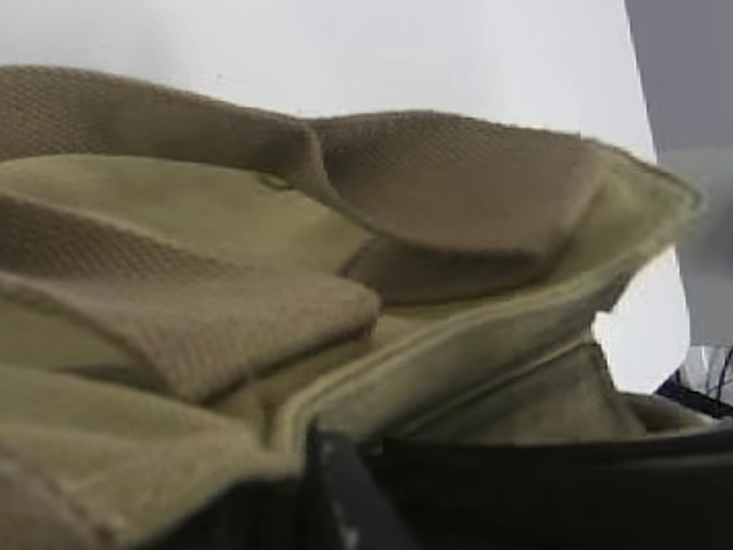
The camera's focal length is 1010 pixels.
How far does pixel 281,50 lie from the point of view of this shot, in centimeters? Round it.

Roughly 36 cm from the viewpoint.

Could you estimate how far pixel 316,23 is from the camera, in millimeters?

Maybe 379 mm.

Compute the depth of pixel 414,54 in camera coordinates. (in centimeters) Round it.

The depth is 44 cm.

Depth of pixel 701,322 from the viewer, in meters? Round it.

1.38 m from the camera.

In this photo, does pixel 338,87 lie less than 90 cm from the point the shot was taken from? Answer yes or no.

yes

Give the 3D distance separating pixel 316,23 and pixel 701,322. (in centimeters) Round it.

It comes to 111 cm.

